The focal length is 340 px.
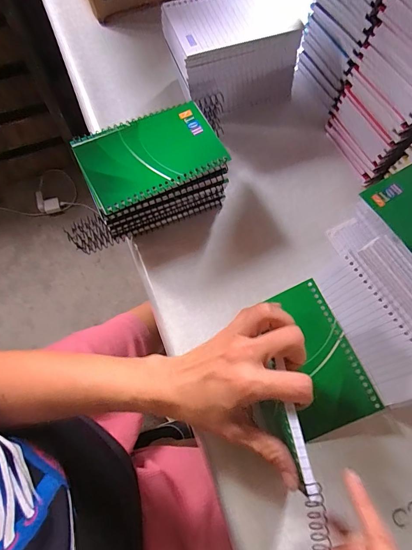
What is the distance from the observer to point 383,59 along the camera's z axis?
0.321m

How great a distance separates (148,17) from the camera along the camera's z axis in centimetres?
49.2

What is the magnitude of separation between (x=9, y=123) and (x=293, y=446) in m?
1.290

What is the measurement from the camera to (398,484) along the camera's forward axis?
0.999 feet

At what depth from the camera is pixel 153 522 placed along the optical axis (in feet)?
1.320

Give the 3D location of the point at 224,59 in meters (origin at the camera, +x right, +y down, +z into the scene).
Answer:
(0.018, -0.221, 0.351)

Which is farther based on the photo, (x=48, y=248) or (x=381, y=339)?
(x=48, y=248)

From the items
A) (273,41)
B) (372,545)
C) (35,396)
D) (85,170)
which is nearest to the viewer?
(372,545)

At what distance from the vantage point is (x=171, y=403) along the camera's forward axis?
0.874 ft

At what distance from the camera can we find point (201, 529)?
16.27 inches

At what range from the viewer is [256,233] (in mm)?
385

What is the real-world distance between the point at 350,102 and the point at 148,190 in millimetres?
247

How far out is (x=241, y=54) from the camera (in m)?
0.353

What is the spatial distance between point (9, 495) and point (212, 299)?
0.223m

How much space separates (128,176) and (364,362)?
0.909ft

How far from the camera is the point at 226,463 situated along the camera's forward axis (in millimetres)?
308

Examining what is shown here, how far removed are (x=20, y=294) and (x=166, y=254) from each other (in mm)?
967

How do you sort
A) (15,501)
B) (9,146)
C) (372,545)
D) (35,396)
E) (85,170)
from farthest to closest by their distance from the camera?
1. (9,146)
2. (85,170)
3. (35,396)
4. (15,501)
5. (372,545)

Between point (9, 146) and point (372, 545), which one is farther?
point (9, 146)

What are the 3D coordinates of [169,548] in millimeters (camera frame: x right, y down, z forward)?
(-42, 309, 393)

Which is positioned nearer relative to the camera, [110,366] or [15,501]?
[15,501]

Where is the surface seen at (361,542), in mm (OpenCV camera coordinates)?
(95, 165, 216)

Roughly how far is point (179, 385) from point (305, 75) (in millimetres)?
410
